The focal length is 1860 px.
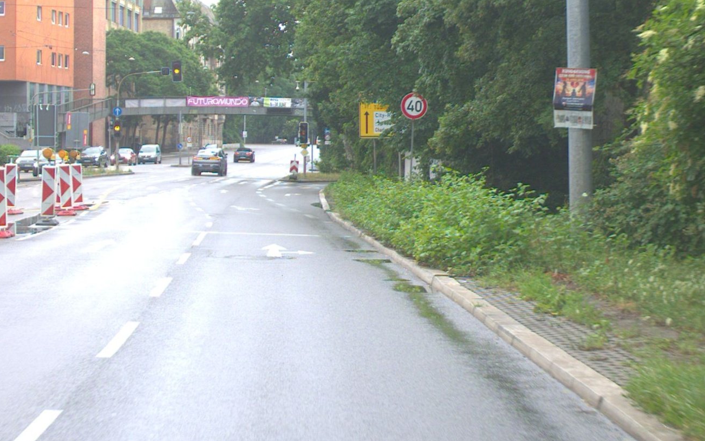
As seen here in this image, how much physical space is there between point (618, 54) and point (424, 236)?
6306 millimetres

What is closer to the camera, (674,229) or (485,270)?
(485,270)

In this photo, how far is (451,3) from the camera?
3563cm

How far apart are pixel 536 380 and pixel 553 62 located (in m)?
18.8

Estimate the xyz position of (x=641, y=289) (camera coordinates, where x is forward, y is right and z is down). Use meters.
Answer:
(18.78, 2.93, 0.69)

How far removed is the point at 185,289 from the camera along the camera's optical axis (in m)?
20.8

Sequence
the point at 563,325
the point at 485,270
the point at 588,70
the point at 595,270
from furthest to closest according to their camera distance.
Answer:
the point at 588,70 > the point at 485,270 > the point at 595,270 > the point at 563,325

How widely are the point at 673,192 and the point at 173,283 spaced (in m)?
6.73

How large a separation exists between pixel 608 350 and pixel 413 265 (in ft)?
41.5

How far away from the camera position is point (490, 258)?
22.3 m

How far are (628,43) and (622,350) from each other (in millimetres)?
17373

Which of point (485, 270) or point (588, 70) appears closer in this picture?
point (485, 270)

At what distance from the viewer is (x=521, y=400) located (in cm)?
1175

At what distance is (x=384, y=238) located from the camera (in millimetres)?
36075

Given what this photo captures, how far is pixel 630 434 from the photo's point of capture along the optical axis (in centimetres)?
1028

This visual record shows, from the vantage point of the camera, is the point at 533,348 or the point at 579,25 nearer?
the point at 533,348

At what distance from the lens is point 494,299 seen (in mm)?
19272

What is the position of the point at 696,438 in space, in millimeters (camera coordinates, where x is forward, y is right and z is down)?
(9677, 1789, 1125)

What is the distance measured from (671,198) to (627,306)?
631 centimetres

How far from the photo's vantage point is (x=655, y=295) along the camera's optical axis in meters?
19.1

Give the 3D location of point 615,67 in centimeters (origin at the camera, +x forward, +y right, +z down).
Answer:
(3041, 431, -249)

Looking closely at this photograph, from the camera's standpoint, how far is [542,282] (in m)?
20.2

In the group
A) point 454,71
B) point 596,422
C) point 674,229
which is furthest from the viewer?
point 454,71
